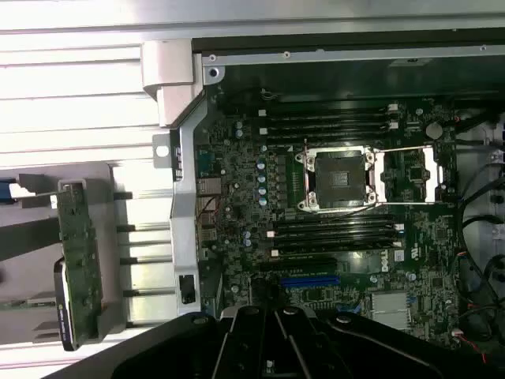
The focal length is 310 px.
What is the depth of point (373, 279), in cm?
36.7
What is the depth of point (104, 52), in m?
0.367
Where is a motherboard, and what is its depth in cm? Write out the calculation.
Pixel: (331, 197)
Endpoints: (325, 104), (327, 312)
Span in the image = √((327 − 325)² + (312 − 104)²) = 208 px
Physical span ≈ 24.3 cm
Distance from the camera = focal length × physical span / span in the image = 310 × 24.3 / 208 = 36.2 cm
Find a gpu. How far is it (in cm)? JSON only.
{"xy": [78, 260], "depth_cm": 31.0}
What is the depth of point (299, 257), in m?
0.363
